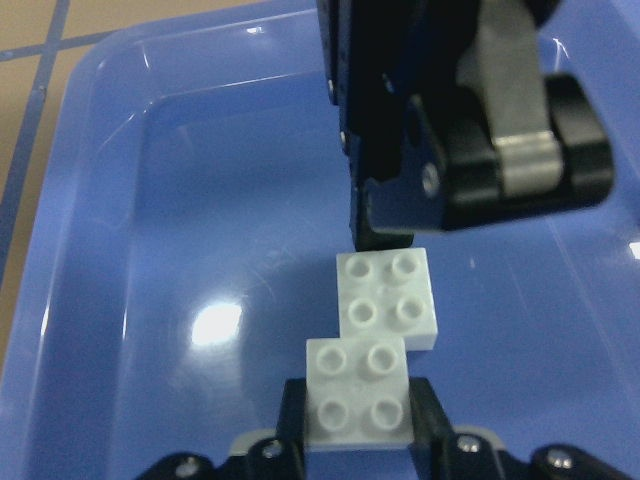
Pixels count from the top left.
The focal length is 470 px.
Does the hand's line of travel pass the block at x=385, y=299 at a distance of 2 centimetres or less?
no
Checking: how far is the block at x=385, y=299 from my camera right now? Report lengths in cm.
~15.7 centimetres
